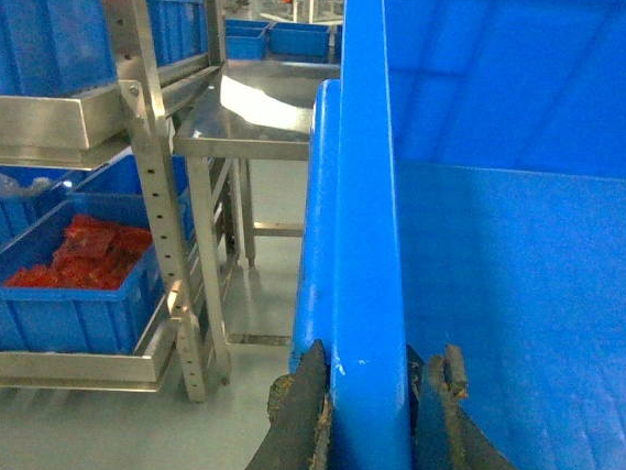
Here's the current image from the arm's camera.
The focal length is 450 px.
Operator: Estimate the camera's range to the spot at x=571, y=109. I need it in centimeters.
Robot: Depth: 27.5cm.
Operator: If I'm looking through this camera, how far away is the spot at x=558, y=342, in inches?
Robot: 10.0in.
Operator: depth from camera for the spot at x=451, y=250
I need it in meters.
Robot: It's about 0.285m away.
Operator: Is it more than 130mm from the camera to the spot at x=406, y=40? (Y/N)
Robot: Y
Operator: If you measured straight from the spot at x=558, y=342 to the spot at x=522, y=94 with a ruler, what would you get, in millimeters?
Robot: Just about 150mm.
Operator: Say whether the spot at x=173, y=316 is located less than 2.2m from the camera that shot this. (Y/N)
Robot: Y
